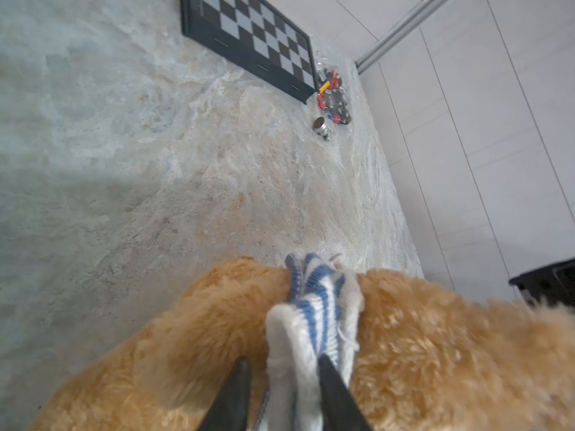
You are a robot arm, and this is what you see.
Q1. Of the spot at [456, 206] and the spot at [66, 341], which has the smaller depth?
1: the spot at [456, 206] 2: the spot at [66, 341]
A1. 2: the spot at [66, 341]

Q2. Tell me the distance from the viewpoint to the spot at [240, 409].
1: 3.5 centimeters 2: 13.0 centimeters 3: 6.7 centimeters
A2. 3: 6.7 centimeters

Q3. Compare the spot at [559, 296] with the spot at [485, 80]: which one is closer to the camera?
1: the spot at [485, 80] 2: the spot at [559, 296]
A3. 2: the spot at [559, 296]

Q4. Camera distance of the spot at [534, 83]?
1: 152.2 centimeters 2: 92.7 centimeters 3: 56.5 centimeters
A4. 3: 56.5 centimeters

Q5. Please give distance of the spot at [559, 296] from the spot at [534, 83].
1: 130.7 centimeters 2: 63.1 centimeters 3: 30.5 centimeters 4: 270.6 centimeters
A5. 2: 63.1 centimeters

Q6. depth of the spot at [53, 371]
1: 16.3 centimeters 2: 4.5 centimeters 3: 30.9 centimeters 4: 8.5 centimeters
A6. 1: 16.3 centimeters

